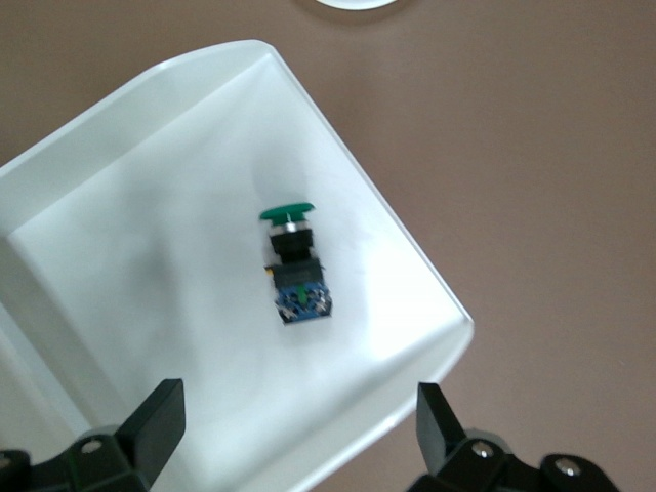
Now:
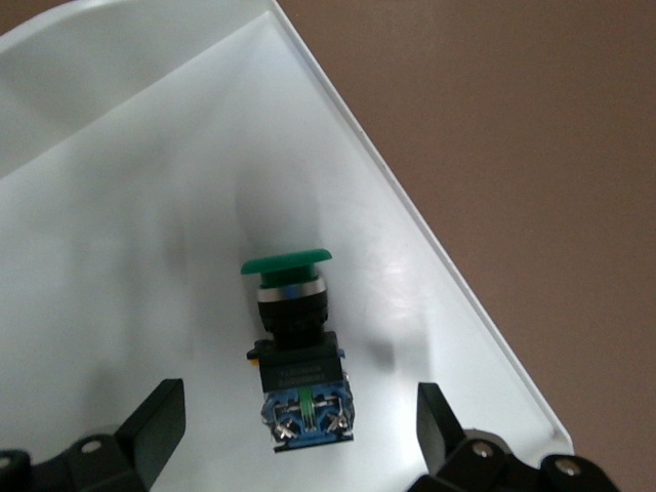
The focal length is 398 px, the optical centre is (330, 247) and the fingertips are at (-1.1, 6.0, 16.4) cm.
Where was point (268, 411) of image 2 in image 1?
[278, 300]
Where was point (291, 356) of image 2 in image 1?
[291, 266]
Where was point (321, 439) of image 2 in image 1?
[311, 317]
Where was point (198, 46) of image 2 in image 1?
[219, 81]
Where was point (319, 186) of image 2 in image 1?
[306, 165]
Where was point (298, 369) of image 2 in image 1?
[296, 274]
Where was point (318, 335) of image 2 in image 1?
[307, 254]
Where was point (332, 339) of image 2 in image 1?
[316, 257]
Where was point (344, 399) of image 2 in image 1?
[325, 292]
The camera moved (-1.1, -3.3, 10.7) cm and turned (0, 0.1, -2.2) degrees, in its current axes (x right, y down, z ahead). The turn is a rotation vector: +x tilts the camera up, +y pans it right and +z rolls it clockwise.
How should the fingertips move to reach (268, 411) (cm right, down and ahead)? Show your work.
Match in image 1: (278, 300)
Lens distortion: small
Corrected for the turn = (278, 300) rotated by (0, -0.1, 2.2) degrees = (275, 298)
Disparity in y = 298 - 411 = -113 px
Pixels from centre = 298 - 247 = 51 px
Depth = (focal length · move down - pixels from centre · move ahead) / disparity = (398 · (-3.3) - 51 · 10.7) / (-113) = (-1313.4 - 545.7) / (-113) = -1859.1 / (-113) = 16.5 cm
Right of the camera = (x - centre x) · depth / focal length = (268 - 330) · 16.5 / 398 = -2.6 cm
Down from the camera = (y - centre y) · depth / focal length = (411 - 247) · 16.5 / 398 = 6.8 cm
Offset = (right, down, depth) - fingertips = (-2.6, 6.8, 16.5) - (-1.1, 6.0, 16.4) = (-1.5, 0.8, 0.1) cm
Is that point where the fingertips would close? yes
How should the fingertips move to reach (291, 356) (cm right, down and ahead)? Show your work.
Match in image 1: (291, 266)
Lens distortion: small
Corrected for the turn = (291, 266) rotated by (0, -0.1, 2.2) degrees = (290, 264)
Disparity in y = 264 - 356 = -92 px
Pixels from centre = 264 - 247 = 17 px
Depth = (focal length · move down - pixels from centre · move ahead) / disparity = (398 · (-3.3) - 17 · 10.7) / (-92) = (-1313.4 - 181.9) / (-92) = -1495.3 / (-92) = 16.3 cm
Right of the camera = (x - centre x) · depth / focal length = (291 - 330) · 16.3 / 398 = -1.6 cm
Down from the camera = (y - centre y) · depth / focal length = (356 - 247) · 16.3 / 398 = 4.5 cm
Offset = (right, down, depth) - fingertips = (-1.6, 4.5, 16.3) - (-1.1, 6.0, 16.4) = (-0.5, -1.5, -0.1) cm
Is that point where the fingertips would close? maybe
